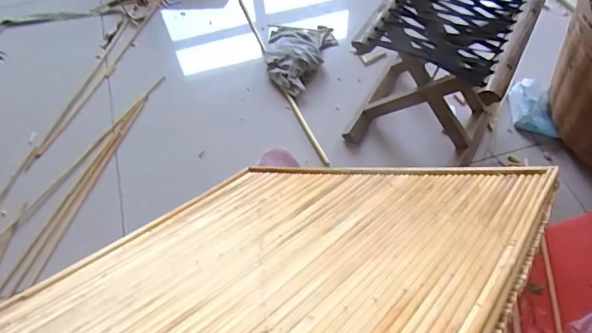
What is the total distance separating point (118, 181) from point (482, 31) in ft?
2.23

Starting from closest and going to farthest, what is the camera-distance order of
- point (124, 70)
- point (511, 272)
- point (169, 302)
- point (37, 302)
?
point (511, 272), point (169, 302), point (37, 302), point (124, 70)

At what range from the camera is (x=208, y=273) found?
420 millimetres

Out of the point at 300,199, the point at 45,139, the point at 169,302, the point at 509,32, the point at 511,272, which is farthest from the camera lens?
the point at 45,139

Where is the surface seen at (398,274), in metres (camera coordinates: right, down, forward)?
(0.072, 0.076, 0.330)

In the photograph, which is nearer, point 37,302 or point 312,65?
point 37,302

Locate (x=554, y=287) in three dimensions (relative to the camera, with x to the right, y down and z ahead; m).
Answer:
(0.403, 0.189, 0.729)

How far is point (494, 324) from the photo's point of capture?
24.7 centimetres

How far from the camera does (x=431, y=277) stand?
0.31 metres

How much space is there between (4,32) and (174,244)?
2.811ft

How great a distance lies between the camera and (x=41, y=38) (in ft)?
3.50

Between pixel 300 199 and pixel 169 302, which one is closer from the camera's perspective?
pixel 169 302

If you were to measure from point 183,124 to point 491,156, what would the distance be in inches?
23.50

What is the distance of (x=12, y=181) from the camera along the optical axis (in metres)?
0.87

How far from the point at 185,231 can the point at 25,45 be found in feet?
2.56

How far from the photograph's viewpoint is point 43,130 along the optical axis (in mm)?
927

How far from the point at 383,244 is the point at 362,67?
0.67 m

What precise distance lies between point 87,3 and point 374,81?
2.387ft

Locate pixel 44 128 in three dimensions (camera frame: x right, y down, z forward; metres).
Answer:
(-0.500, -0.075, 0.930)

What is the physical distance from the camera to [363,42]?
0.70 meters

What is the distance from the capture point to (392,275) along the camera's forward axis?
12.96 inches

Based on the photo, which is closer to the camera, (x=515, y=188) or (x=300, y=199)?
(x=515, y=188)

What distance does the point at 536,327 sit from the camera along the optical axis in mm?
711
